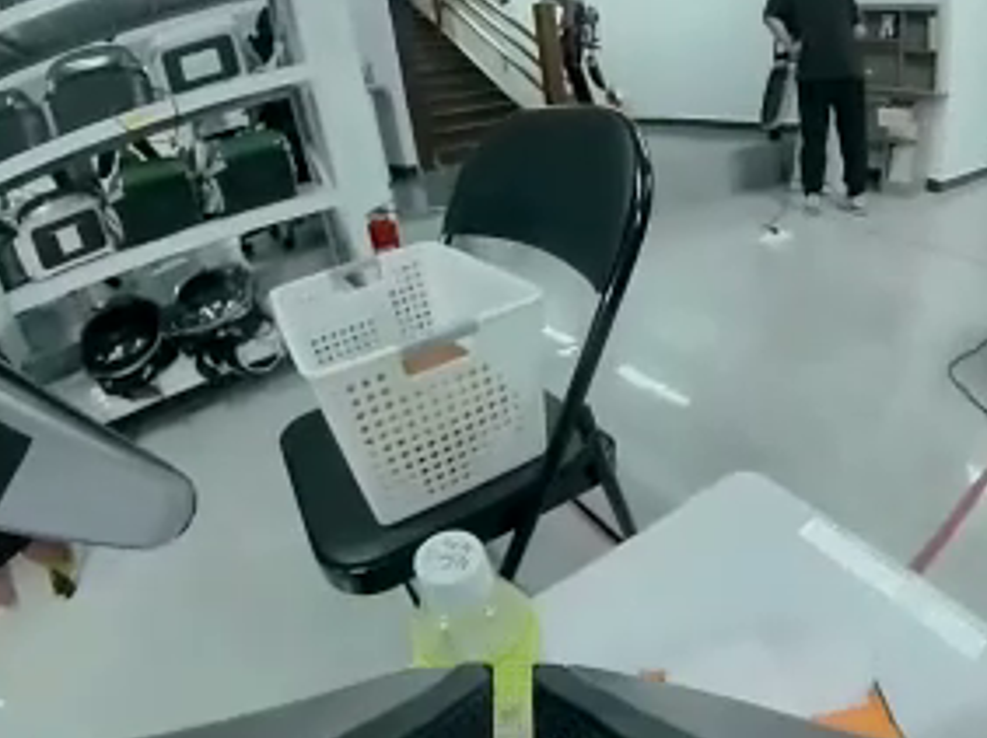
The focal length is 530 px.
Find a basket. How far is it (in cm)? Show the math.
Location: (414, 348)
Edge pixels: (325, 412), (541, 312)
Span in the image = √((541 − 325)² + (412 − 312)²) = 238 px
Real span ≈ 23.0 cm
Distance = focal length × real span ÷ span in the image = 530 × 23.0 ÷ 238 = 51.2 cm
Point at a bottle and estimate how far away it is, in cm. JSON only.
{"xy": [467, 613], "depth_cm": 21.1}
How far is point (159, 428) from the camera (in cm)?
173.3
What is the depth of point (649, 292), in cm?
209.2
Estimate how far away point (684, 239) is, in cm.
259.5
